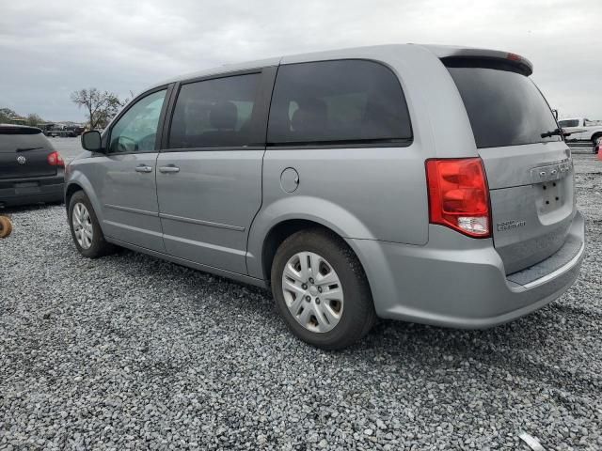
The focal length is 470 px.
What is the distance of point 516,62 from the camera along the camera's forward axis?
2.82 meters

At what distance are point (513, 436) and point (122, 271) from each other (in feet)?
12.2

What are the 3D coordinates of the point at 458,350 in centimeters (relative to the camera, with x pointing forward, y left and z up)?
(287, -95, -76)

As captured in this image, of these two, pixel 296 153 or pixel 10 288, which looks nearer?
pixel 296 153

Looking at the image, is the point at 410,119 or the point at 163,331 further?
the point at 163,331

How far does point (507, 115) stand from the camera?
2.57 meters

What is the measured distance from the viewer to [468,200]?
225 centimetres

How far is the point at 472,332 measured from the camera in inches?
123

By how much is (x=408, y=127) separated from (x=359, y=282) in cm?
86

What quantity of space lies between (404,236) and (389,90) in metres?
0.78

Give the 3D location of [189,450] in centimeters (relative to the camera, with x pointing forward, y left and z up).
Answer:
(206, 49, -98)

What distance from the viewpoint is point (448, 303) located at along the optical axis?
2.35 metres

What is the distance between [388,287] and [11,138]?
7.74 metres

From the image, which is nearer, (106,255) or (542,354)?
(542,354)

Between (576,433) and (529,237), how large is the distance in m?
0.94

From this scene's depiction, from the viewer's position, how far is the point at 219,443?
2.10 metres

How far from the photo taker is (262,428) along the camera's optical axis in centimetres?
220

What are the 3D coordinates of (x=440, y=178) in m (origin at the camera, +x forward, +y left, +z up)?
(2.27, -0.67, 0.22)

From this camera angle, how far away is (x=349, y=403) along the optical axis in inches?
93.7

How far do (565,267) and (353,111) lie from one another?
149 cm

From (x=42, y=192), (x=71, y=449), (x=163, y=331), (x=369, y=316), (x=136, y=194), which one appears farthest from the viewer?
(x=42, y=192)

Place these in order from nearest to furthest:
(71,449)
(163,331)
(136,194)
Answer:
(71,449) → (163,331) → (136,194)

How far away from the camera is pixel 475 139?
2.34 m
